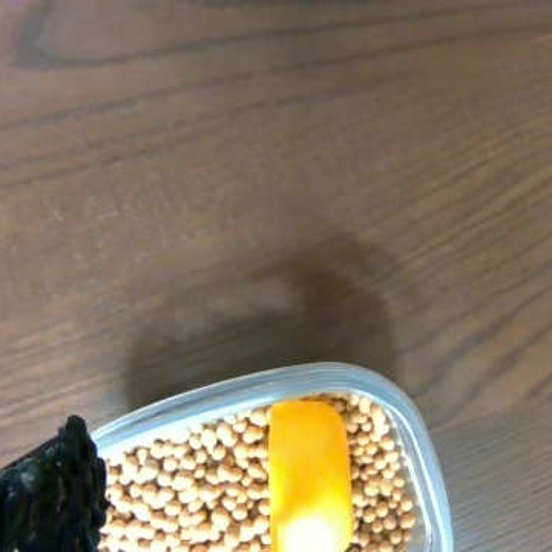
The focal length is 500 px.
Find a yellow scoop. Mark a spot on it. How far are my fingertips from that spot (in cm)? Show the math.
Where the fingertips would meet: pixel (328, 455), depth ≈ 9.5 cm
Yellow scoop: pixel (312, 511), depth ≈ 17.8 cm
Forward = object depth − fingertip depth = 17.8 − 9.5 = 8.3 cm
Right of the fingertips ≈ -0.6 cm
Down from the fingertips ≈ 5.1 cm
Straight-line distance = √(forward² + right² + down²) = √(8.3² + (-0.6)² + 5.1²) = 9.8 cm
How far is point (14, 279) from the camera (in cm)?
25.6
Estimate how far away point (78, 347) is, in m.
0.260
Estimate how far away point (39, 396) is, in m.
0.260
